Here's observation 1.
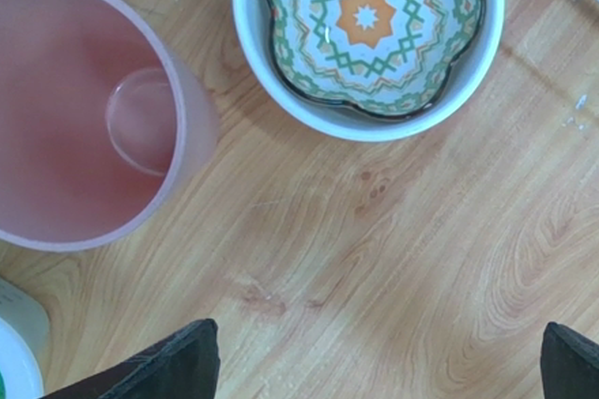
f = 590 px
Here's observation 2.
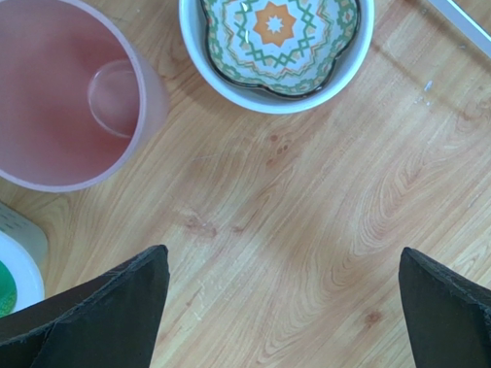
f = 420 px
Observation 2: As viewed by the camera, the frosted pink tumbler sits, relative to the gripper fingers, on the left.
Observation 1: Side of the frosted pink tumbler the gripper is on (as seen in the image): right
